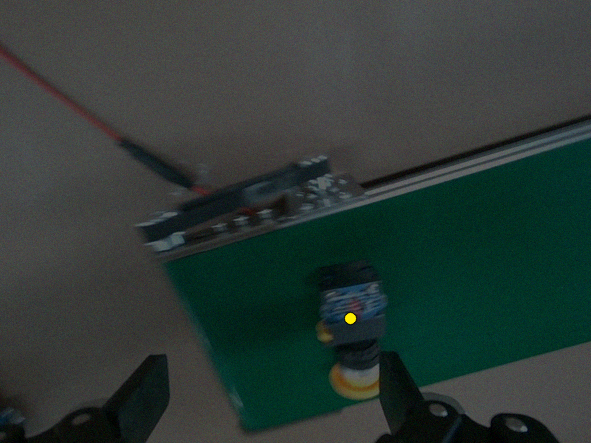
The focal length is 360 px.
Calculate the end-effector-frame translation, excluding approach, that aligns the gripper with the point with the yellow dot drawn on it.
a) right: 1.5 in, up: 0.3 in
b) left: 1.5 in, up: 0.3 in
a
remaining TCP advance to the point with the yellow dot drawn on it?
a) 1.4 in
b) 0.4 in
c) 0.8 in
a
